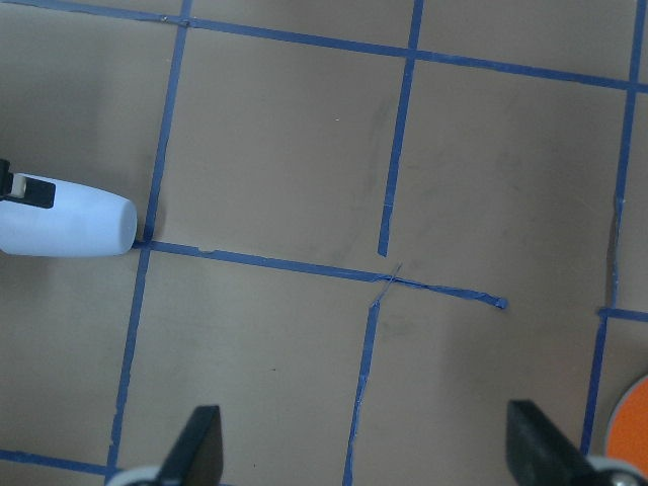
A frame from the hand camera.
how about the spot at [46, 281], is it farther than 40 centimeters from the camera yes
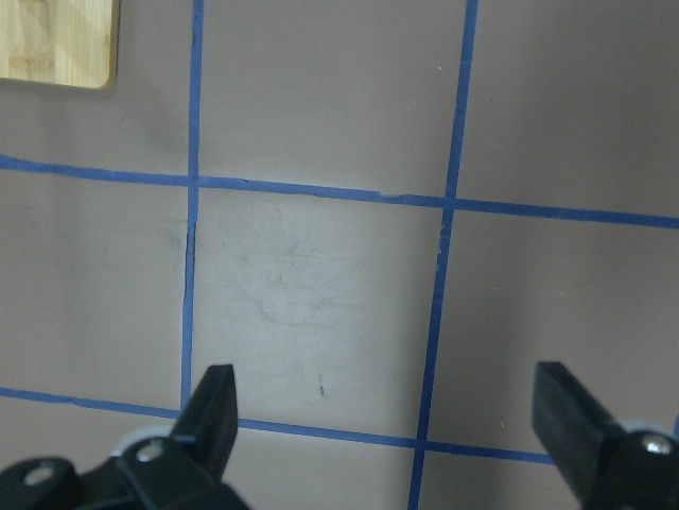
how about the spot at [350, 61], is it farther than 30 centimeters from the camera yes
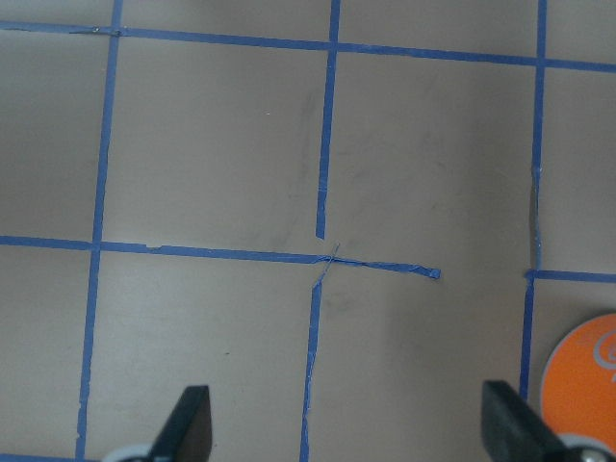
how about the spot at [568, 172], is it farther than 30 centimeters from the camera yes
